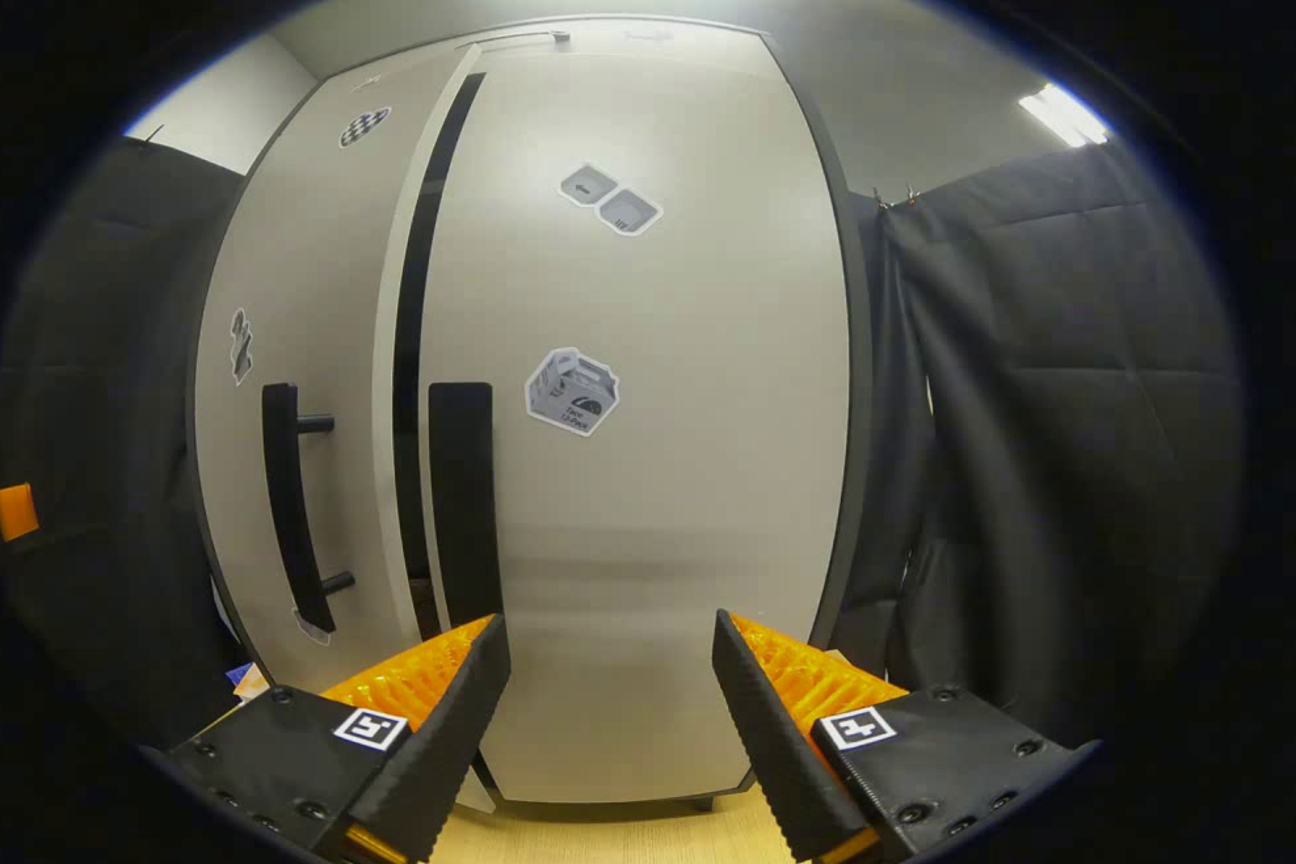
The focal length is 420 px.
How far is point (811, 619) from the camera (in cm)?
23.4
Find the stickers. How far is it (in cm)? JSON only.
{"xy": [572, 391], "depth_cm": 20.2}
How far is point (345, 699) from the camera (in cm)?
7.2
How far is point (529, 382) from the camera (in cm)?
19.8
